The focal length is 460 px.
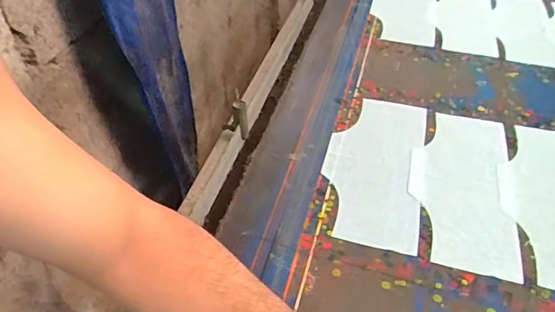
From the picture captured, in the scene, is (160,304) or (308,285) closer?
(160,304)

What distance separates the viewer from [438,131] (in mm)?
729

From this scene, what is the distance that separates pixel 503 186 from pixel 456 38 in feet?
1.868

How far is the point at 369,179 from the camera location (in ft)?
2.112

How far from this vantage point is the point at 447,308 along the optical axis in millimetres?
508

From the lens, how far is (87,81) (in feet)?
3.268

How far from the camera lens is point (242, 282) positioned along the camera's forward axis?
38.7 centimetres

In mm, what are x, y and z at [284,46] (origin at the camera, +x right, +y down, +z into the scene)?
(14, -213, 891)

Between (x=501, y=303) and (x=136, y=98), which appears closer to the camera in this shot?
(x=501, y=303)

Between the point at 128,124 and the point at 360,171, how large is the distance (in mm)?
677

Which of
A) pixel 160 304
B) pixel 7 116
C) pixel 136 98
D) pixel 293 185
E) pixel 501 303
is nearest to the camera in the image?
pixel 7 116

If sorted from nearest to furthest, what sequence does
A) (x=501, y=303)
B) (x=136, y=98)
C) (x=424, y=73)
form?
(x=501, y=303) < (x=424, y=73) < (x=136, y=98)

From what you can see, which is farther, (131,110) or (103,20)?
(131,110)

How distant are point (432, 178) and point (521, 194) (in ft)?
0.392

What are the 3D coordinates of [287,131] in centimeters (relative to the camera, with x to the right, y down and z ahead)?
(1.5, -3.9, 72.1)

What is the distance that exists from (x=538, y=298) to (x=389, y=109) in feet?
1.212

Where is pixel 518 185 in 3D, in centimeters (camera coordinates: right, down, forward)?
(34.1, 4.1, 64.6)

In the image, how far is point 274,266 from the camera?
0.541m

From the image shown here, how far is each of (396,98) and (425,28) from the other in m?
0.367

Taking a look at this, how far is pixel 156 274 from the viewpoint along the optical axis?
1.173 feet

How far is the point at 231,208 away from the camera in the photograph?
616mm

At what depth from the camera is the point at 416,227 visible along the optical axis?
586mm

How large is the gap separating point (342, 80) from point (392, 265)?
15.05 inches
